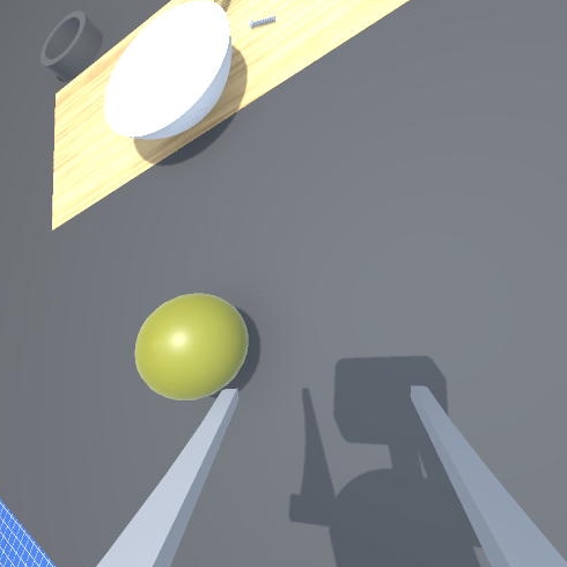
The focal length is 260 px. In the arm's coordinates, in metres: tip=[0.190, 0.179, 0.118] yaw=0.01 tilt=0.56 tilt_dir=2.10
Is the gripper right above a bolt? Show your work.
Bolt: at (262, 21)
Spot straight below the gripper: (365, 364)
Error right in the image ~ -0.084 m
Error up in the image ~ 0.340 m
Image right, in the arm's axes = (cos(yaw), sin(yaw)) = (cos(0.01), sin(0.01)) = (1.000, 0.010)
Image up, in the arm's axes = (-sin(yaw), cos(yaw)) = (-0.010, 1.000)
Move = error right * image right + error up * image up = -0.084 * (1.000, 0.010) + 0.340 * (-0.010, 1.000) = (-0.087, 0.339) m
Goal = tip + move = (0.190, 0.179) + (-0.087, 0.339) = (0.103, 0.518) m
Length of the move = sqrt((-0.087)**2 + 0.339**2) = 0.350 m
Lined up (within 0.02 m)? 0.350 >= 0.02, so no
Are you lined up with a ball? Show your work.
Ball: at (191, 346)
Spot straight below the gripper: (365, 364)
Error right in the image ~ -0.084 m
Error up in the image ~ 0.014 m
Image right, in the arm's axes = (cos(yaw), sin(yaw)) = (cos(0.01), sin(0.01)) = (1.000, 0.010)
Image up, in the arm's axes = (-sin(yaw), cos(yaw)) = (-0.010, 1.000)
Move = error right * image right + error up * image up = -0.084 * (1.000, 0.010) + 0.014 * (-0.010, 1.000) = (-0.084, 0.013) m
Goal = tip + move = (0.190, 0.179) + (-0.084, 0.013) = (0.106, 0.192) m
Length of the move = sqrt((-0.084)**2 + 0.013**2) = 0.085 m
Lined up (within 0.02 m)? 0.085 >= 0.02, so no
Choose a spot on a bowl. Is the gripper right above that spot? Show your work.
Bowl: at (170, 73)
Spot straight below the gripper: (365, 364)
Error right in the image ~ -0.201 m
Error up in the image ~ 0.316 m
Image right, in the arm's axes = (cos(yaw), sin(yaw)) = (cos(0.01), sin(0.01)) = (1.000, 0.010)
Image up, in the arm's axes = (-sin(yaw), cos(yaw)) = (-0.010, 1.000)
Move = error right * image right + error up * image up = -0.201 * (1.000, 0.010) + 0.316 * (-0.010, 1.000) = (-0.204, 0.314) m
Goal = tip + move = (0.190, 0.179) + (-0.204, 0.314) = (-0.014, 0.493) m
Length of the move = sqrt((-0.204)**2 + 0.314**2) = 0.374 m
Lined up (within 0.02 m)? 0.374 >= 0.02, so no
